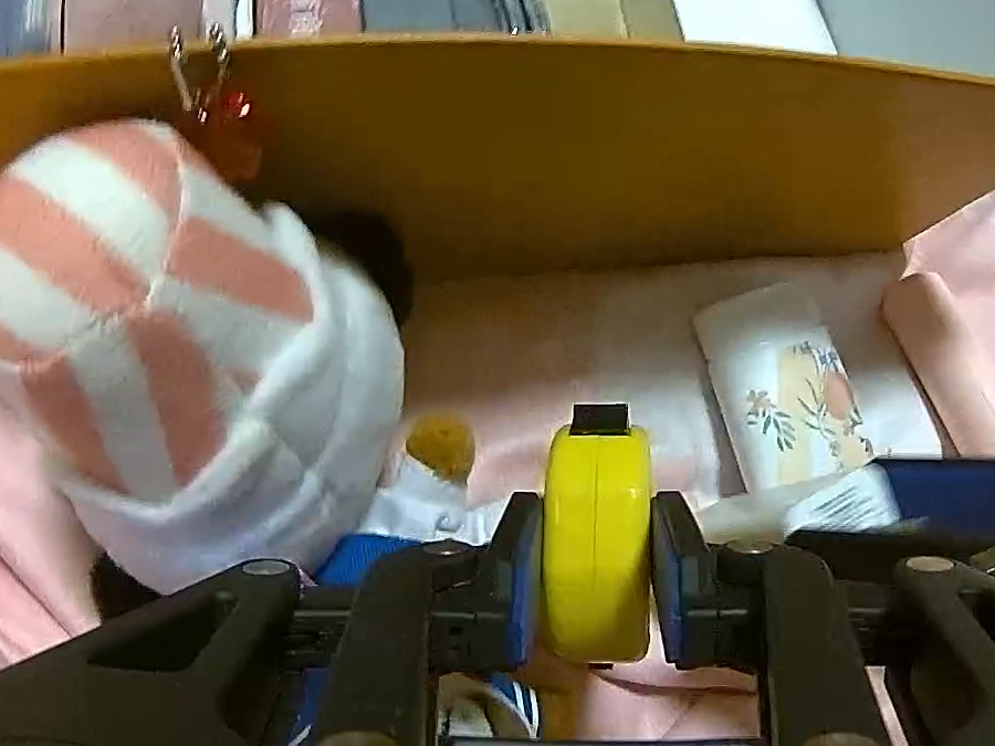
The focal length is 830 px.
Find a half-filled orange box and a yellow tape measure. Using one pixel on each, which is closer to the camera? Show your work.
Half-filled orange box: at (655, 155), depth ≈ 17.7 cm
Yellow tape measure: at (596, 538), depth ≈ 12.9 cm
Compare the depths: 12.9 < 17.7
Closer to the camera: yellow tape measure
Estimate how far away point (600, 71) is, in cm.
14.1
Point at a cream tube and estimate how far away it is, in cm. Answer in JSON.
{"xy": [793, 387], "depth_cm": 24.0}
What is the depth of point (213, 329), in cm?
11.1
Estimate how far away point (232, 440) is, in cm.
11.9
